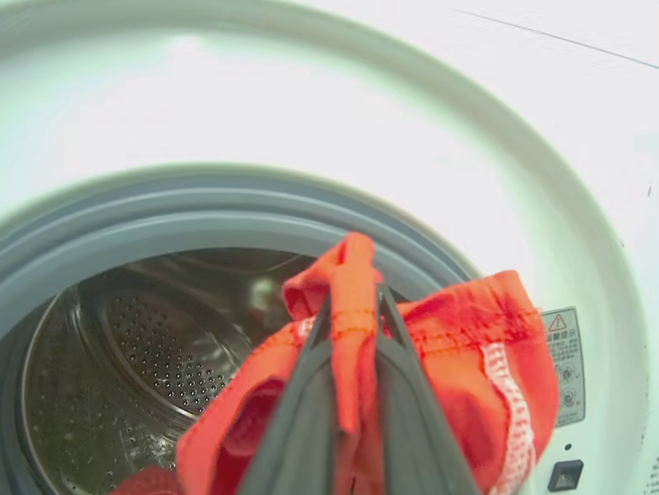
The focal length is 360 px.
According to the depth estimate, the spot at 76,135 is 13.6 cm from the camera.
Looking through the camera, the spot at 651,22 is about 14.3 cm away.
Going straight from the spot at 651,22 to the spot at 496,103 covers 8.9 cm.
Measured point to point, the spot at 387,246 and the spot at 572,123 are 10.0 cm apart.
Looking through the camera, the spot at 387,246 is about 16.1 cm away.
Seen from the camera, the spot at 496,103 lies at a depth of 14.3 cm.
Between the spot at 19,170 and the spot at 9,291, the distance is 4.7 cm.
